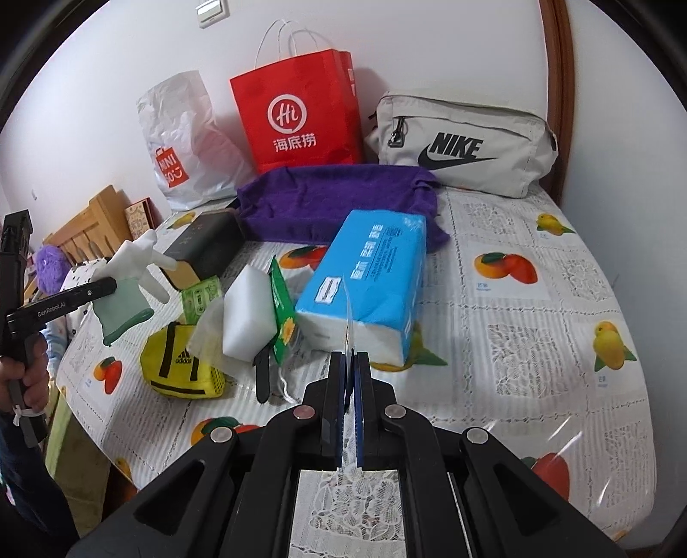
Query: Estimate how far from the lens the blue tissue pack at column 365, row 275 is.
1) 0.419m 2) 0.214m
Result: 2
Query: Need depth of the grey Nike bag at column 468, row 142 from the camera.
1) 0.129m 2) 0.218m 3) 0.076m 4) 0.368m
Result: 4
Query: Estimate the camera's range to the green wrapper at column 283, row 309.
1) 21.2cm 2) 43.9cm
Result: 1
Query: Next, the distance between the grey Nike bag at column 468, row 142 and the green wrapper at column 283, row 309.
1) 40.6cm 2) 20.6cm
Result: 1
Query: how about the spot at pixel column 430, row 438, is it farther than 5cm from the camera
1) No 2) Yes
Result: 2
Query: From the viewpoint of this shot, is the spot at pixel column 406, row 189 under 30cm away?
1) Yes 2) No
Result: 2
